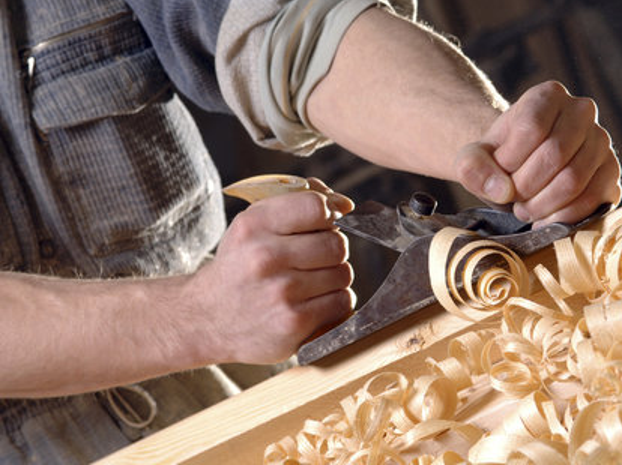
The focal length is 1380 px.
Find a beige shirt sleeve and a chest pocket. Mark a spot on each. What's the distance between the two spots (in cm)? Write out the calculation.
Beige shirt sleeve: at (296, 36), depth ≈ 111.8 cm
Chest pocket: at (117, 137), depth ≈ 124.9 cm
Offset across the image ≈ 18.9 cm
Depth offset = 124.9 - 111.8 = 13.1 cm
Straight-line distance = sqrt(offset across the image^2 + depth offset^2) = sqrt(18.9^2 + 13.1^2) = 23.0 cm
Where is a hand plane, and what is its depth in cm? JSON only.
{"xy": [413, 254], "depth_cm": 84.6}
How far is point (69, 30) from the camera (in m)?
1.252
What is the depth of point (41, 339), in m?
1.015
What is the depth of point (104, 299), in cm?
101.0
